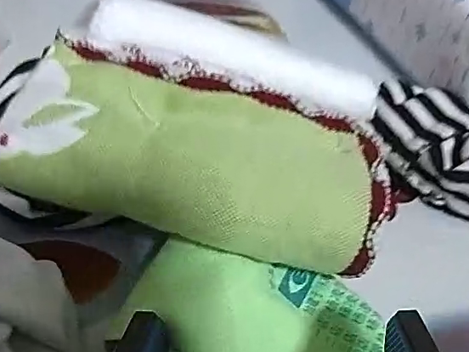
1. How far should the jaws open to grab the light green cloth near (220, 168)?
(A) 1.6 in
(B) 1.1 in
A
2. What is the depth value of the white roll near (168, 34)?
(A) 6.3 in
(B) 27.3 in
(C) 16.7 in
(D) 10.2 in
A
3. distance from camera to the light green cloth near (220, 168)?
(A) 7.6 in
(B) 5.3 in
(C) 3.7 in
B
